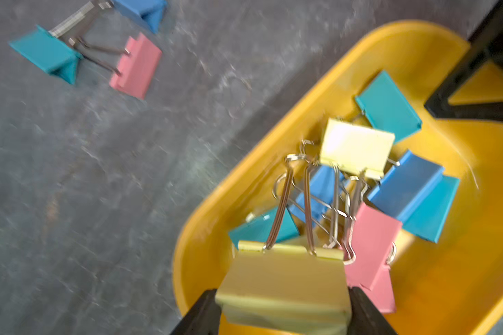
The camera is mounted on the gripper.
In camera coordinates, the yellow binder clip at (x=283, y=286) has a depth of 9.1 centimetres.
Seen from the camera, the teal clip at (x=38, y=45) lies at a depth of 22.4 centimetres.
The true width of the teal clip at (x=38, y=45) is 3.4 centimetres.
